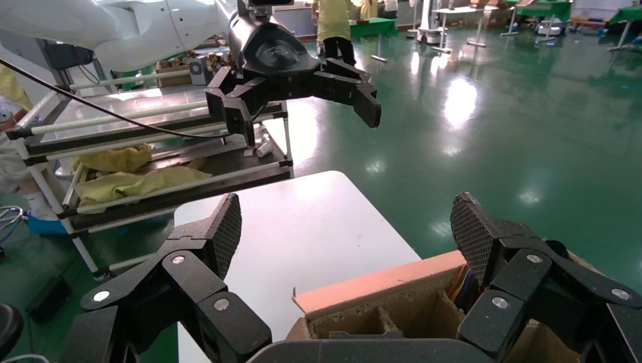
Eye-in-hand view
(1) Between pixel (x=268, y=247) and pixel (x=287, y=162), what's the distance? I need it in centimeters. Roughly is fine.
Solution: roughly 85 centimeters
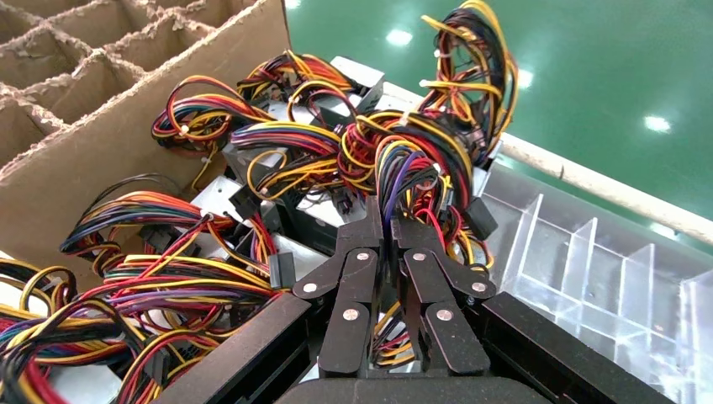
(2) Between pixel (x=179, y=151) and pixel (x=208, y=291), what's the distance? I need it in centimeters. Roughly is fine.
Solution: roughly 22 centimeters
